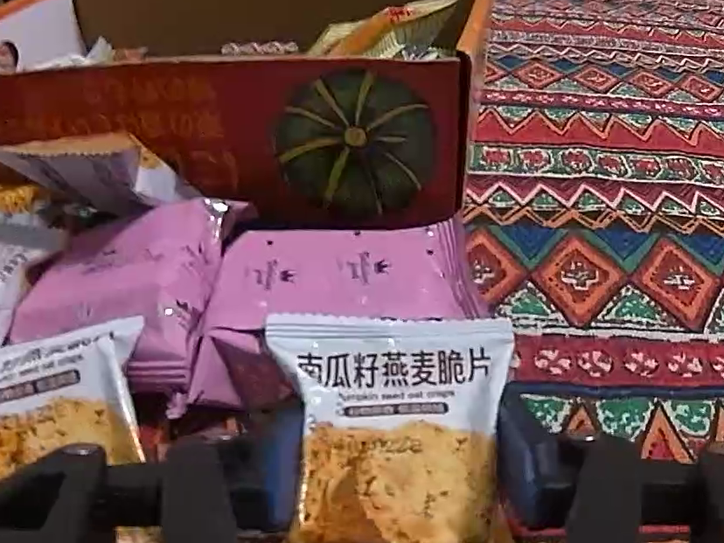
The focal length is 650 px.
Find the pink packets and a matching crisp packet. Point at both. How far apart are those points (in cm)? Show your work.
Pink packets: pixel (330, 280), depth: about 19.1 cm
Matching crisp packet: pixel (41, 401), depth: about 14.2 cm
Gap across the image: about 7.5 cm
Depth gap = 19.1 - 14.2 = 4.9 cm
Straight-line distance = sqrt(gap across the image^2 + depth gap^2) = sqrt(7.5^2 + 4.9^2) = 9.0 cm
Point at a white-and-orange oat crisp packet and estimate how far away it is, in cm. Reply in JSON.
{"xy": [396, 427], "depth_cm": 12.3}
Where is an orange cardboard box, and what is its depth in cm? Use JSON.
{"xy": [191, 139], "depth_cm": 23.1}
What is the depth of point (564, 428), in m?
0.17
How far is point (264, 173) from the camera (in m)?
0.24
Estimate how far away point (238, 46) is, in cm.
43.9
